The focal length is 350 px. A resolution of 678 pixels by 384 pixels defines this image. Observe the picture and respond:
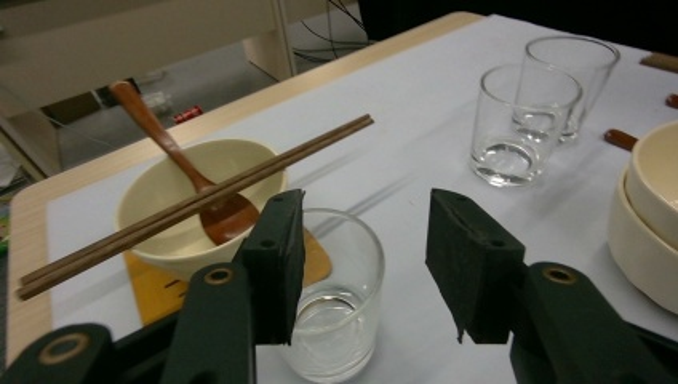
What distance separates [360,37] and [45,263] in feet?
7.556

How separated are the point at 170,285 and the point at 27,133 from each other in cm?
164.9

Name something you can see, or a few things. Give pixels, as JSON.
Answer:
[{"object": "glass", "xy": [341, 298]}]

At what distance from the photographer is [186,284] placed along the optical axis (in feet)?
0.879

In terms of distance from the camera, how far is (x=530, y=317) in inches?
2.52

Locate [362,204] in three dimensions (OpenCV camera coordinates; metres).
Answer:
(0.022, 0.010, 0.315)

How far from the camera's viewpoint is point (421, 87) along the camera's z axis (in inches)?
17.79

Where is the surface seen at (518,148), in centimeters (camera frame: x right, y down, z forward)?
(14.6, -3.6, 27.8)

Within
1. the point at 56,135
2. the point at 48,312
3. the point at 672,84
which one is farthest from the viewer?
the point at 56,135

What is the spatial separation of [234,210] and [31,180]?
5.654 ft

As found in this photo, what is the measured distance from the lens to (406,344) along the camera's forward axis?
0.730 feet

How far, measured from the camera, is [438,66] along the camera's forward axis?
490 mm

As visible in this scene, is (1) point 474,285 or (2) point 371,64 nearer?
(1) point 474,285

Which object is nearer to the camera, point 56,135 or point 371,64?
point 371,64

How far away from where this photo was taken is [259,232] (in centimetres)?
7.9

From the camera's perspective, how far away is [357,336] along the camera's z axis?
0.575 ft

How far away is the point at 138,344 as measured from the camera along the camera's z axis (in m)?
0.062

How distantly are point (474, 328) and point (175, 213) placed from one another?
7.79 inches
